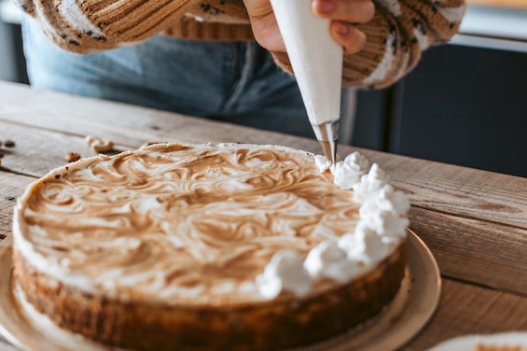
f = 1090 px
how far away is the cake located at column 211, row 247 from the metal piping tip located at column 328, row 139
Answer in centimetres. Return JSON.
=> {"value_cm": 15.8}
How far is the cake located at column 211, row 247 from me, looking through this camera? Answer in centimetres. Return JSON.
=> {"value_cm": 67.4}
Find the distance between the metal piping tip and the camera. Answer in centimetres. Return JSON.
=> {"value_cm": 78.8}
